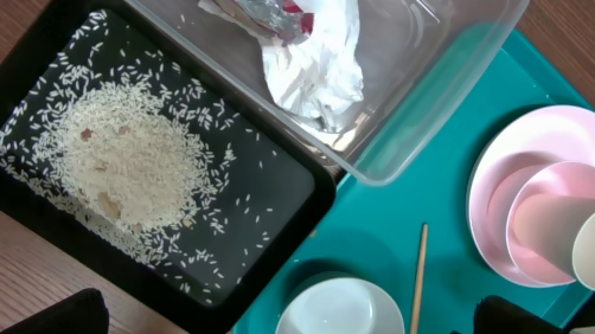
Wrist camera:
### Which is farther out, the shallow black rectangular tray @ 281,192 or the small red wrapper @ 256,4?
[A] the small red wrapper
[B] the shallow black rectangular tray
[B]

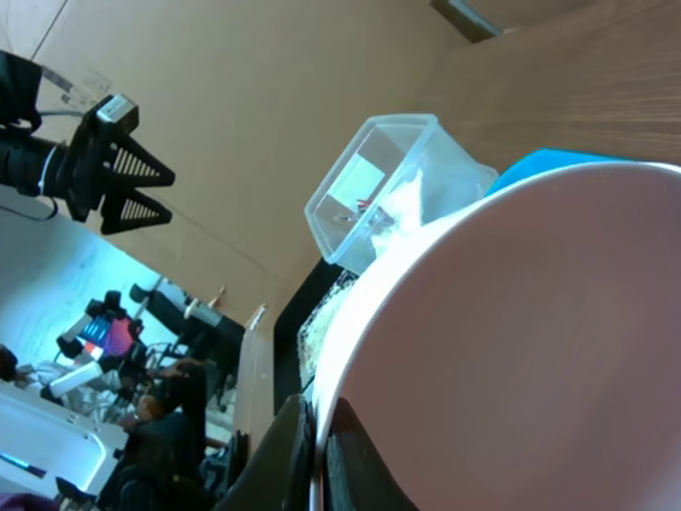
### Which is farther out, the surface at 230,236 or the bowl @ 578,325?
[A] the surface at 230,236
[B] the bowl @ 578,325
[A]

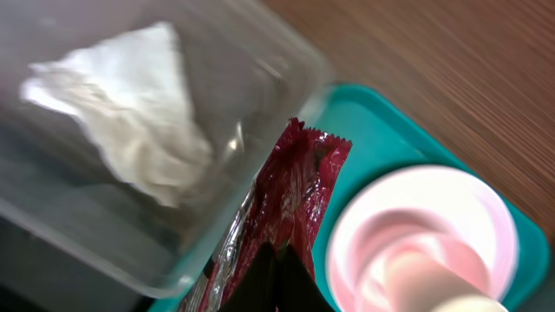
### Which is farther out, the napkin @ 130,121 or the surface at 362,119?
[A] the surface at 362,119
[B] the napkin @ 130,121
[A]

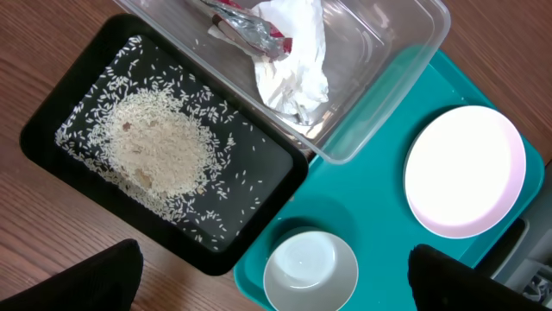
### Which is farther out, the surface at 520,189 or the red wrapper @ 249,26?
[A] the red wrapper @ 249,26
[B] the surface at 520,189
[B]

